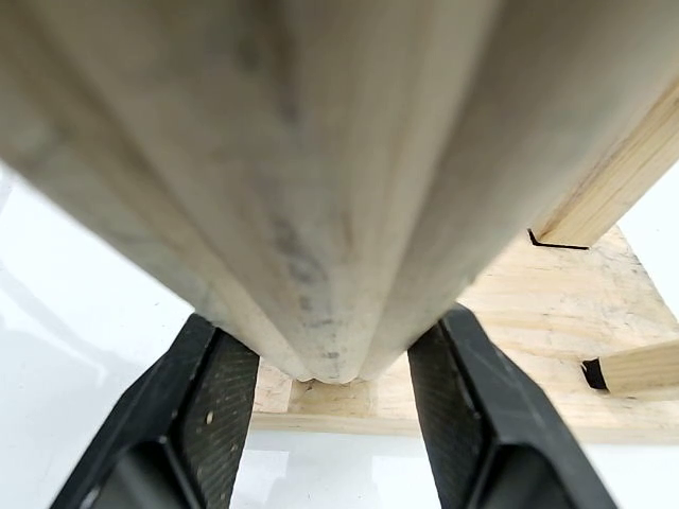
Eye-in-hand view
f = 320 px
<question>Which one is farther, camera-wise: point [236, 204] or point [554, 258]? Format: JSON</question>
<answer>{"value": "point [554, 258]"}</answer>
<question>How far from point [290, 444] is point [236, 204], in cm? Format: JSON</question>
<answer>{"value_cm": 13}</answer>
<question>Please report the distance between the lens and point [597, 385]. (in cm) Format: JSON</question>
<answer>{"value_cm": 13}</answer>
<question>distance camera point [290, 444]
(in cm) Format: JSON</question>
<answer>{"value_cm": 14}</answer>
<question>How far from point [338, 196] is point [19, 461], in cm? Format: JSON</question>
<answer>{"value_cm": 18}</answer>
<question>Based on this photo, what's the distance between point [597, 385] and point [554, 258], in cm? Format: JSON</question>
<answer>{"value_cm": 7}</answer>
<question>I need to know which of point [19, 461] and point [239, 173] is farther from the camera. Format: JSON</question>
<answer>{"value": "point [19, 461]"}</answer>
